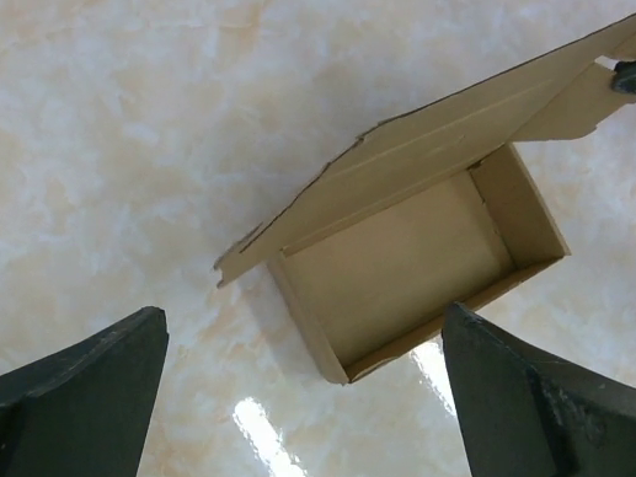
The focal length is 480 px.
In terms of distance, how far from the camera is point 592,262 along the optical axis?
0.395 m

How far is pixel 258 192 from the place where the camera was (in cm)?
34.6

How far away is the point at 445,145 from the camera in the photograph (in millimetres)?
258

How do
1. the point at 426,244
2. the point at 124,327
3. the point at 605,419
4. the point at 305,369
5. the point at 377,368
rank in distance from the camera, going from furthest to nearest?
the point at 426,244
the point at 305,369
the point at 377,368
the point at 124,327
the point at 605,419

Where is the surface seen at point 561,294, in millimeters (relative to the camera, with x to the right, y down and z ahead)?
(192, 44, 384)

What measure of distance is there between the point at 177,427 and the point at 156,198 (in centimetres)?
15.4

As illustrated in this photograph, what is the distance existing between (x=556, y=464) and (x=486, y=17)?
0.418 m

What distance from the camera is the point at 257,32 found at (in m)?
0.369

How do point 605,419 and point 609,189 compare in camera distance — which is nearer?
point 605,419

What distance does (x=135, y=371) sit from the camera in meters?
0.120

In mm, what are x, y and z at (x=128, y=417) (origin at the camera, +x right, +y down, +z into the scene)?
(-47, 44, 115)

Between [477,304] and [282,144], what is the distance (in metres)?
0.183

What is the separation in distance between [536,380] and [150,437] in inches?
10.87

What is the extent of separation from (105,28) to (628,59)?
1.084 feet

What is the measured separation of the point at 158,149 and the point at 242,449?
213mm

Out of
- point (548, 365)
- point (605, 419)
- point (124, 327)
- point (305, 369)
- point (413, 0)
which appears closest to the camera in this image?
point (605, 419)

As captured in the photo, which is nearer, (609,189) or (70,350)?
(70,350)

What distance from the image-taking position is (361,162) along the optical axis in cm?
20.7

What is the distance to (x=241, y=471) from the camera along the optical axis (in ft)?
1.008

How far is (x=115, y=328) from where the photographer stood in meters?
0.119

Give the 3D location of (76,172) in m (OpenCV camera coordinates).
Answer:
(-0.164, -0.045, 0.320)

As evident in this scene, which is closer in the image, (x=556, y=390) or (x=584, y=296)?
(x=556, y=390)

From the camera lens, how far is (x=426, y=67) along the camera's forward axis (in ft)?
1.298
